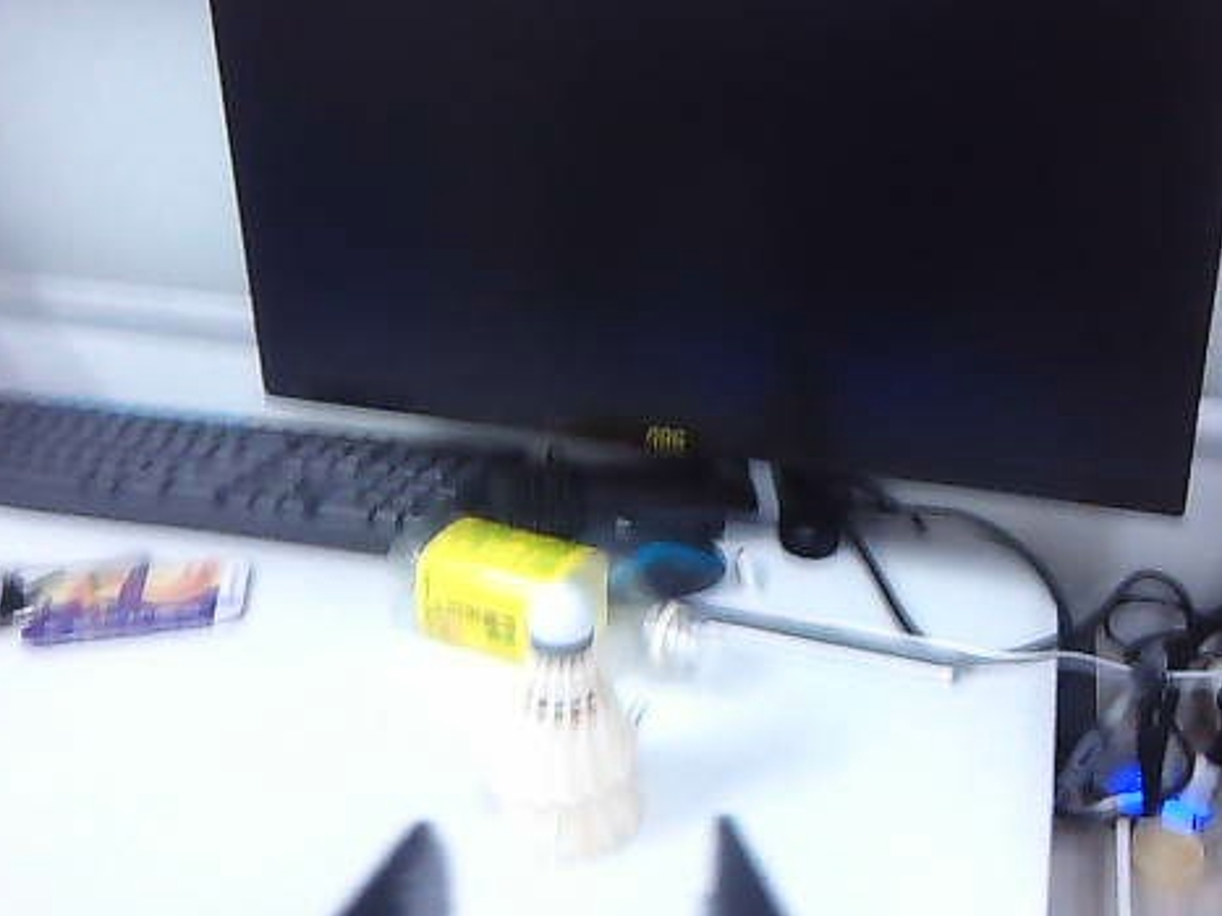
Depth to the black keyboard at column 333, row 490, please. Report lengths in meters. Estimated at 0.749 meters.
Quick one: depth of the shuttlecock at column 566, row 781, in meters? It's roughly 0.478 meters from the lens.
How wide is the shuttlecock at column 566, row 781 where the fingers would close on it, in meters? Roughly 0.048 meters.
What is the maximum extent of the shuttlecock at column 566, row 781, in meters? Roughly 0.113 meters at its longest.
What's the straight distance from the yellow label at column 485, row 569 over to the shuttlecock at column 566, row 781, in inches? Roughly 6.0 inches in a straight line.
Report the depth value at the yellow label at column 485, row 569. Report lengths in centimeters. 60.4 centimeters.
